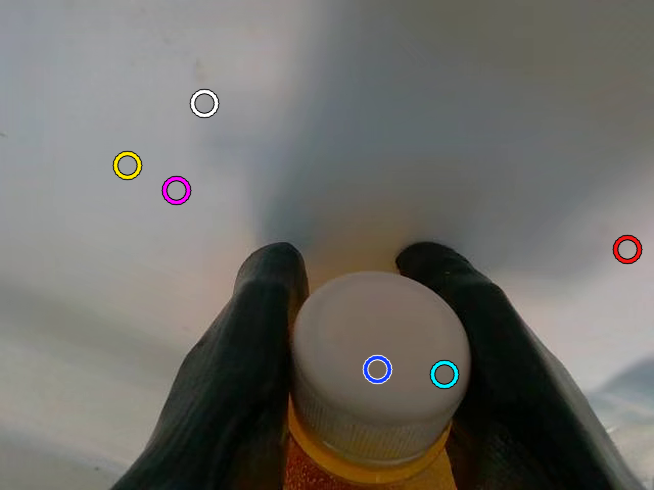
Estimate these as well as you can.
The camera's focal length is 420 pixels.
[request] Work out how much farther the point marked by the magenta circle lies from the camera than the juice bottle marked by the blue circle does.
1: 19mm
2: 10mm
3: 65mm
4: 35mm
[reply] 4
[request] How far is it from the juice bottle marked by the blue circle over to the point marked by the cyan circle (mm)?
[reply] 10mm
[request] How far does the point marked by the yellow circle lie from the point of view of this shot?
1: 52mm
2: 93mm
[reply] 2
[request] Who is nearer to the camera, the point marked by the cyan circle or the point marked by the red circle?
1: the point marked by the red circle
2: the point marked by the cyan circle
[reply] 2
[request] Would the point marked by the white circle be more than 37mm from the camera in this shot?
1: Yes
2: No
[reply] 1
